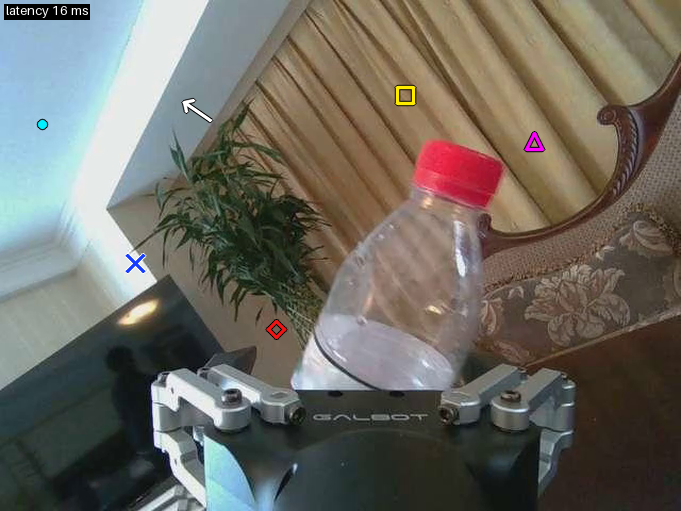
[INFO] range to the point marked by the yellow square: 2.23 m
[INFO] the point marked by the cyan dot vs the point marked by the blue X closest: The point marked by the cyan dot
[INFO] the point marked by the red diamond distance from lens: 3.10 m
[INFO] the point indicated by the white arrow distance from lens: 2.28 m
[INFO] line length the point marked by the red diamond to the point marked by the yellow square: 1.84 m
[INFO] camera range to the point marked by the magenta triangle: 1.99 m
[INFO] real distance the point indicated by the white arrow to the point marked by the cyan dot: 0.69 m
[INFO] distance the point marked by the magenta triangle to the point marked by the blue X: 2.45 m
